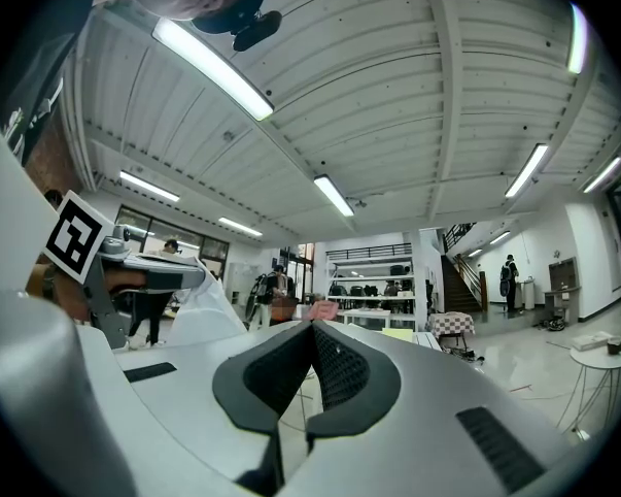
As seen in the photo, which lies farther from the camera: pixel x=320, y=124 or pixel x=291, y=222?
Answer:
Pixel x=291, y=222.
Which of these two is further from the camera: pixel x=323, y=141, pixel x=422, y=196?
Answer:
Pixel x=422, y=196.
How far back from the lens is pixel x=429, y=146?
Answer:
About 1.47 meters.
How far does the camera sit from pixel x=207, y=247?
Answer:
About 4.50 meters.
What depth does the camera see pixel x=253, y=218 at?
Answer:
About 3.63 meters.
